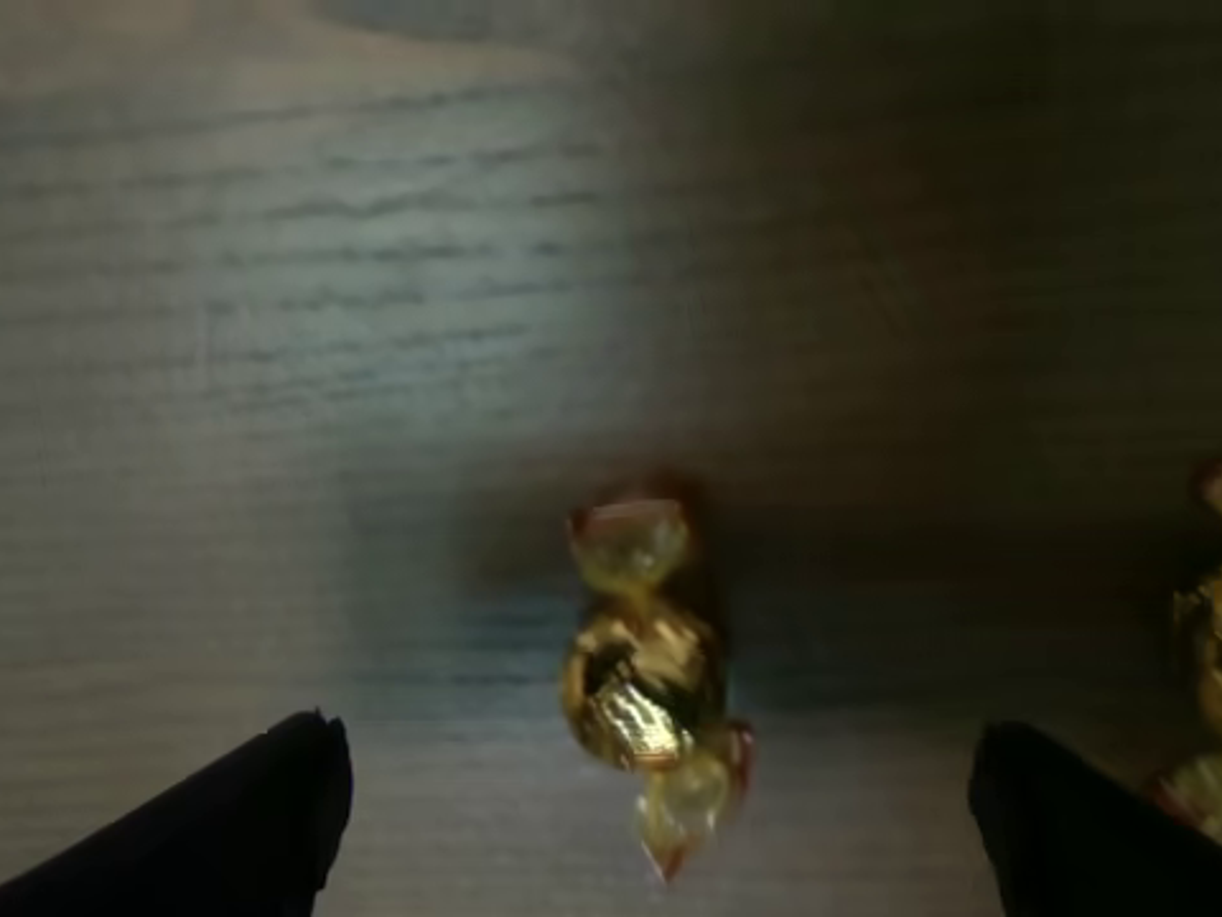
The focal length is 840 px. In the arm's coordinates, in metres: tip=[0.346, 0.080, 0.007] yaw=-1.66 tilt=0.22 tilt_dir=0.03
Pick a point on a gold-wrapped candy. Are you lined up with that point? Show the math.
Gold-wrapped candy: pixel (645, 673)
Going straight down, the gripper lands at: (674, 696)
Error right in the picture ≈ -0.004 m
Error up in the picture ≈ 0.003 m
Picture right, in the arm's axes = (cos(yaw), sin(yaw)) = (cos(-1.66), sin(-1.66)) = (-0.089, -0.996)
Picture up, in the arm's axes = (-sin(yaw), cos(yaw)) = (0.996, -0.089)
Move = error right × picture right + error up × picture up = -0.004 × (-0.089, -0.996) + 0.003 × (0.996, -0.089) = (0.003, 0.004) m
Target = tip + move = (0.346, 0.080) + (0.003, 0.004) = (0.349, 0.084) m
Length of the move = √(0.003² + 0.004²) = 0.005 m
Lined up (within 0.02 m)? 0.005 < 0.02, so yes
